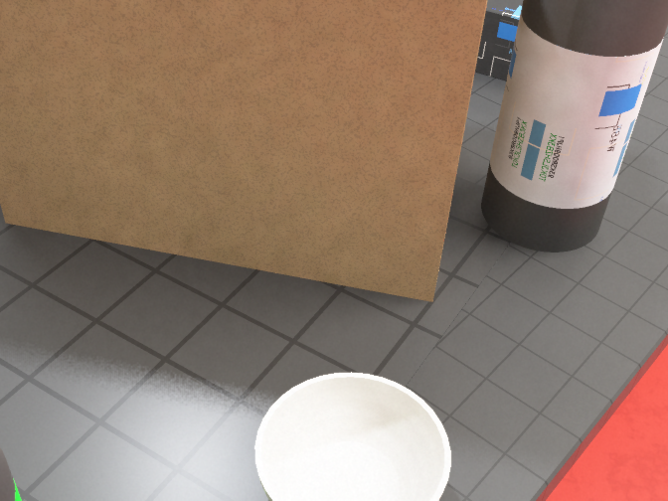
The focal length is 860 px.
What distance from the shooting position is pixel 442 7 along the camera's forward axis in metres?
0.428

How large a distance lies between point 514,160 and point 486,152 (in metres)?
0.121

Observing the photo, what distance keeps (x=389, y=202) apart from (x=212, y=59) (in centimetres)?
13.2

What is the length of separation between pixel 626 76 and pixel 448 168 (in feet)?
0.412

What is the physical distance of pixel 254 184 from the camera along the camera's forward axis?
52.9 cm

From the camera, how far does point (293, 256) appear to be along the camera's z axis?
563mm

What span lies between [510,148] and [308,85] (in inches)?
6.53

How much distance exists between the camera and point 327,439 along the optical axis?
47.3cm

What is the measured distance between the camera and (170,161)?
1.745 ft

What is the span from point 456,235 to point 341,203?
0.123 meters

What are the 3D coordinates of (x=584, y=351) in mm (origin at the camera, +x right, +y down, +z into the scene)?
(158, 63, 538)

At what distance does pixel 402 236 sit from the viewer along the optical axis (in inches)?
20.91

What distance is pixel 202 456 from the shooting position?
468 millimetres

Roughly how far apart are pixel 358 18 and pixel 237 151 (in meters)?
0.118

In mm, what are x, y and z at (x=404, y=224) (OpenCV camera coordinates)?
(43, -16, 525)

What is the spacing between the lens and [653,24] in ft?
1.620

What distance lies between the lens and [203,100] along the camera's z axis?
0.496 metres

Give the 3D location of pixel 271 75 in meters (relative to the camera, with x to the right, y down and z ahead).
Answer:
(-0.034, -0.097, 0.475)
